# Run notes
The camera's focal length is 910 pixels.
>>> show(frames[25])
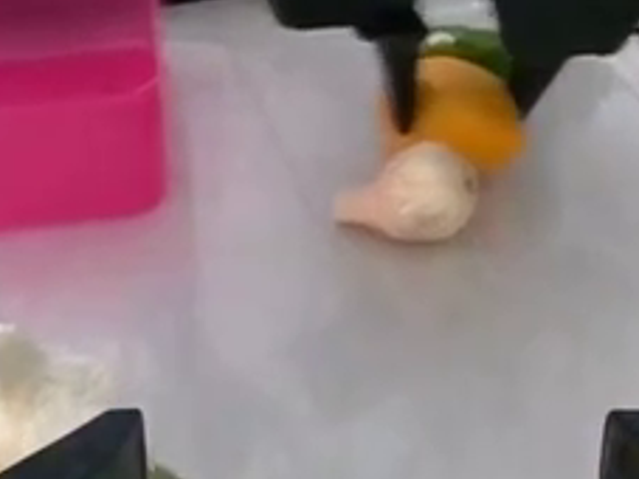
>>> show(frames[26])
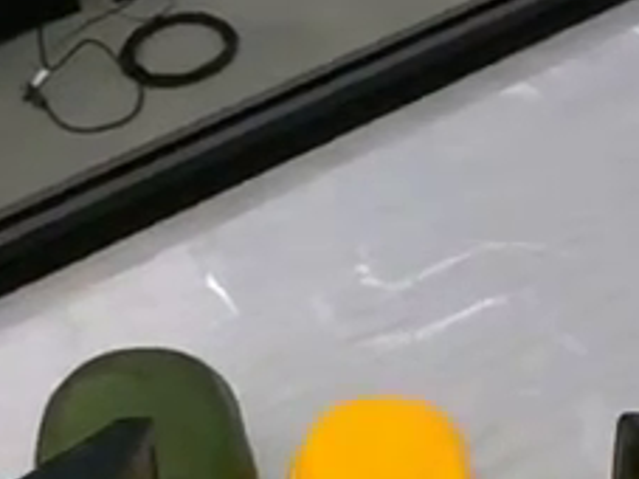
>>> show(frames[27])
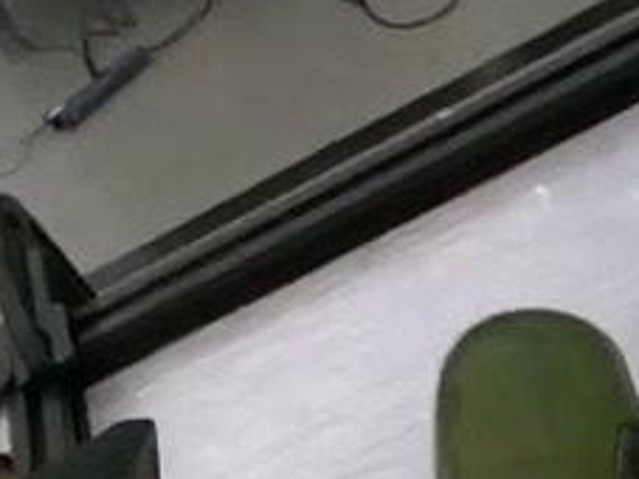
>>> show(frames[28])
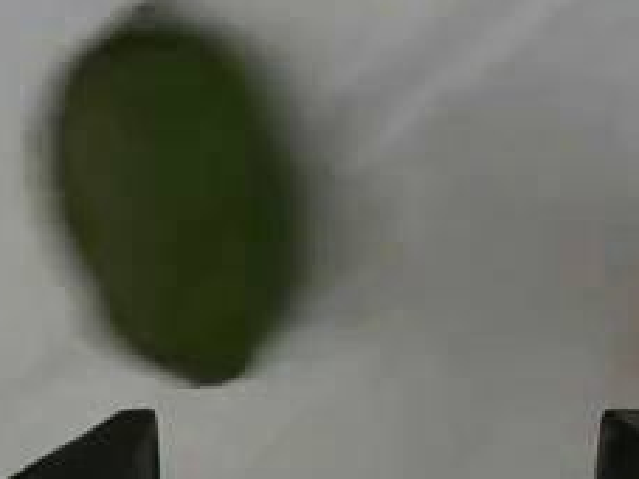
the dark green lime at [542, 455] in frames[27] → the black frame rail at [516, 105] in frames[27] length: 0.155 m
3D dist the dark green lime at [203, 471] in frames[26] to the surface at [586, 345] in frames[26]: 0.118 m
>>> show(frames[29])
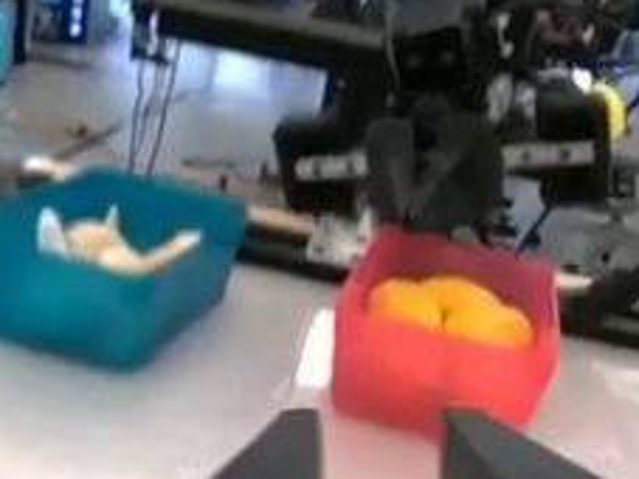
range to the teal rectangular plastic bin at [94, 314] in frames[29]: 0.502 m
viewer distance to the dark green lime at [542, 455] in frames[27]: 0.195 m
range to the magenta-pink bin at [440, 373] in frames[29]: 0.495 m
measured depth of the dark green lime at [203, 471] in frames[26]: 0.191 m
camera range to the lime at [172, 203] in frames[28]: 0.162 m
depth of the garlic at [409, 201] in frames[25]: 0.380 m
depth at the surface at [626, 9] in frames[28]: 0.189 m
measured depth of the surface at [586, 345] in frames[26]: 0.253 m
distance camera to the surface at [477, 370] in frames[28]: 0.201 m
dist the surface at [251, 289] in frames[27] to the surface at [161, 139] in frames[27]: 1.599 m
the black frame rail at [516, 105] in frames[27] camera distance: 0.319 m
